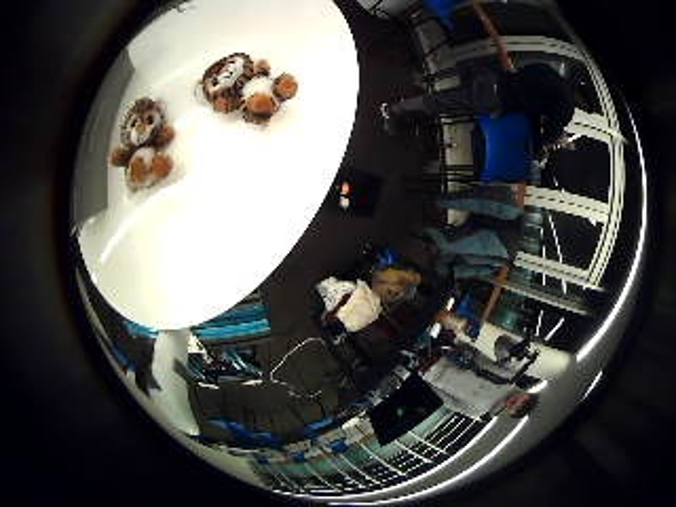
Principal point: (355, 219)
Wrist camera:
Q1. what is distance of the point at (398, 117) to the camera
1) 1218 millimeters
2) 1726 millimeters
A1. 1

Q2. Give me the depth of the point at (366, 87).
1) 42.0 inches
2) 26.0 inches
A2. 1

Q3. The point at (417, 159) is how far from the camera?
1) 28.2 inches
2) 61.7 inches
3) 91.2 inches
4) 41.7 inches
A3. 2

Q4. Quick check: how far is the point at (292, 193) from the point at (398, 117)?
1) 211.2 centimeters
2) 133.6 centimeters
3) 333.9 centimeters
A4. 2

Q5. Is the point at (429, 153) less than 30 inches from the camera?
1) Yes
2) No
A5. 2

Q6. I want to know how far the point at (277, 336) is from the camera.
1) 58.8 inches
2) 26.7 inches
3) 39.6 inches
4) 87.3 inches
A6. 3

